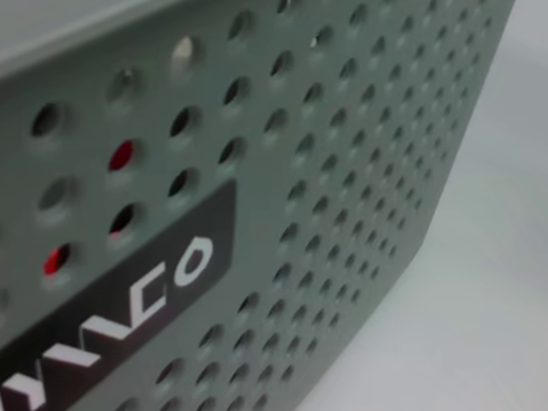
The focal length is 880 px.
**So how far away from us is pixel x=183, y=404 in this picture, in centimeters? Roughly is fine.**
16 cm.

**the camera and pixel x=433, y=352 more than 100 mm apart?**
Yes.

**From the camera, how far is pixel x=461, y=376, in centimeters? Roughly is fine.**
25 cm.

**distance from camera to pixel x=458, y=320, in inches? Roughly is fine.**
11 in.

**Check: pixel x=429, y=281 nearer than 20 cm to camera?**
No.

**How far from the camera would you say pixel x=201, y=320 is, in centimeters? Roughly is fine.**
14 cm.

